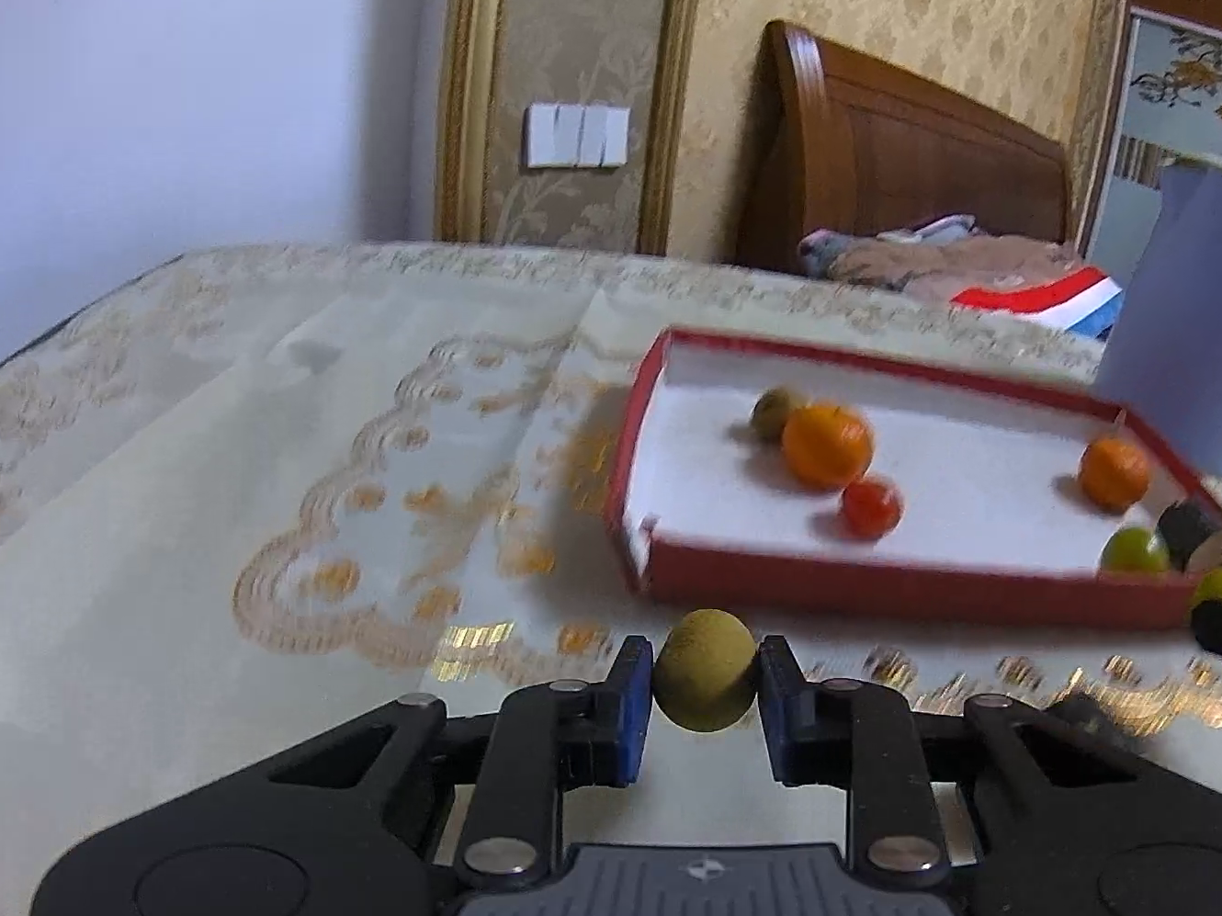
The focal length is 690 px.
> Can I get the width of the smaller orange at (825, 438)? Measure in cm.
around 4.4 centimetres
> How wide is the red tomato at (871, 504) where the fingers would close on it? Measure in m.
around 0.027 metres
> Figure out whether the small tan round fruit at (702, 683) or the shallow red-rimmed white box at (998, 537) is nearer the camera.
the small tan round fruit
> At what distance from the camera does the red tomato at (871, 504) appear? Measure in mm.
around 290 millimetres
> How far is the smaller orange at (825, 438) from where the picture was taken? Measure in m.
around 0.316 metres
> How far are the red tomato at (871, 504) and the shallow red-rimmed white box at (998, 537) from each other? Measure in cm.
around 7.8 centimetres
